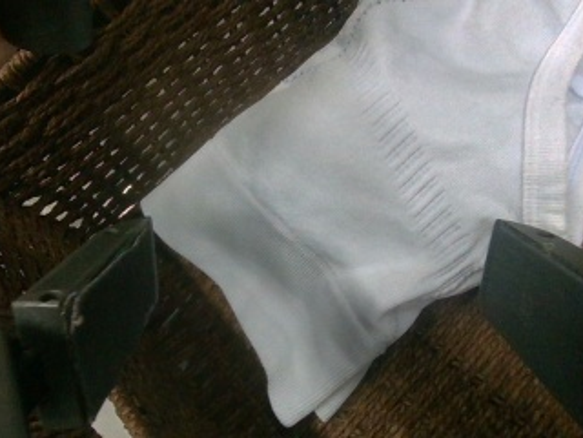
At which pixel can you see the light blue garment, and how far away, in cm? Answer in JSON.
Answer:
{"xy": [401, 172], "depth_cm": 16.3}

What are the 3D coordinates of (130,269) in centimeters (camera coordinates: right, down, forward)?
(-3.3, 1.0, 7.9)

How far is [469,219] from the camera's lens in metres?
0.159

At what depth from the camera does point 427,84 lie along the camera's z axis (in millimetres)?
170

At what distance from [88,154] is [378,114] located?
151mm

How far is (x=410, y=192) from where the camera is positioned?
16.2cm

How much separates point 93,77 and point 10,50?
0.263 ft

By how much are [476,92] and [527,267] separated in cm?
11.3

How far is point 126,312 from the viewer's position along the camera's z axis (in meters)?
0.078

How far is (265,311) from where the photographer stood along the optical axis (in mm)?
193

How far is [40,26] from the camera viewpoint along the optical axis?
102 millimetres

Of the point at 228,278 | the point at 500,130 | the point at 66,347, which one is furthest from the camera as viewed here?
the point at 228,278

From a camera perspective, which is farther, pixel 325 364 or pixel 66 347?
pixel 325 364

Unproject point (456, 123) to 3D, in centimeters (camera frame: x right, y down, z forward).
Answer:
(6.6, -3.8, 16.1)

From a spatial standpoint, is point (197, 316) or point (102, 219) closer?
point (197, 316)

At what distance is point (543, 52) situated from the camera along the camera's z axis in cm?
17.7

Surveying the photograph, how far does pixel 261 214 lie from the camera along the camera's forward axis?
0.622 ft

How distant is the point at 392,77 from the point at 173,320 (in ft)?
0.550
